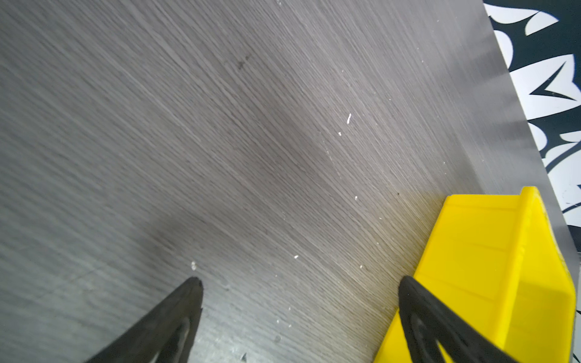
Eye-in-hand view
Operator: Check which of the point at (283, 349) and the point at (136, 121) is farther from the camera.
A) the point at (136, 121)
B) the point at (283, 349)
Robot: B
Operator: Compared with the point at (320, 86), is the point at (54, 119) closer to the camera?
A) Yes
B) No
Robot: A
Operator: How far is the point at (310, 102) from where the picture was taken?
A) 17 cm
B) 33 cm
C) 64 cm
Robot: A
